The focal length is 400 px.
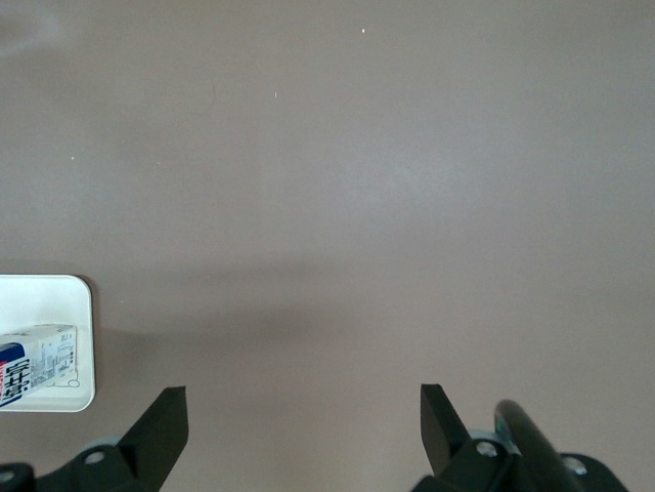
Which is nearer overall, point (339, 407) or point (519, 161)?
point (519, 161)

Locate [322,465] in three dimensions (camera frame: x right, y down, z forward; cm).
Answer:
(-1.1, 34.6, 62.5)

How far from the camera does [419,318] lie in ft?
1.97

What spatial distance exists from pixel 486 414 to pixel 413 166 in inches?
15.60

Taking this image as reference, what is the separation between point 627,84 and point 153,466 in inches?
28.21

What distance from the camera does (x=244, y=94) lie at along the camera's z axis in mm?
581

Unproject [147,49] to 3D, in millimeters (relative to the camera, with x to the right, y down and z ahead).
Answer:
(-269, -292, 580)

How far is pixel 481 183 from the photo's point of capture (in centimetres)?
58.0

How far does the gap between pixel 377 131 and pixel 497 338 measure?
0.36m

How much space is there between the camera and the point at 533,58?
0.56 m

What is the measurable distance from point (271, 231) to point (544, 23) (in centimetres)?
49.2

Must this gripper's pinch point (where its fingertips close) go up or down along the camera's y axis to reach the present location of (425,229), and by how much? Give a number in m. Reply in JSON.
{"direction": "up", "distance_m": 0.087}

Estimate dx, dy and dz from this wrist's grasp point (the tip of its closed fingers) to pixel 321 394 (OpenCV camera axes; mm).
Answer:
(-2, 168, 451)

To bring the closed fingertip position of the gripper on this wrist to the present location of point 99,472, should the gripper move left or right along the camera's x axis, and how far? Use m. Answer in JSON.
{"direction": "left", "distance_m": 0.046}

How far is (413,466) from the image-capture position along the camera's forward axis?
2.033 ft

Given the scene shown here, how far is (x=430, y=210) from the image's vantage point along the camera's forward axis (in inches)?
23.05

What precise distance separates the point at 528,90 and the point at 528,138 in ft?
0.22

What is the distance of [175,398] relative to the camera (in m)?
0.14

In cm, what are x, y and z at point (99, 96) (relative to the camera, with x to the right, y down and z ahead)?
(-34.6, -22.6, 58.9)

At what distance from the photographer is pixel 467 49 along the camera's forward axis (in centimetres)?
56.4

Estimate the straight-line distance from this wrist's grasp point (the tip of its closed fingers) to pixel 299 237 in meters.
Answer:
0.44

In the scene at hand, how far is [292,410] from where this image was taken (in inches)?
24.35

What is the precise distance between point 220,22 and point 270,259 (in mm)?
355
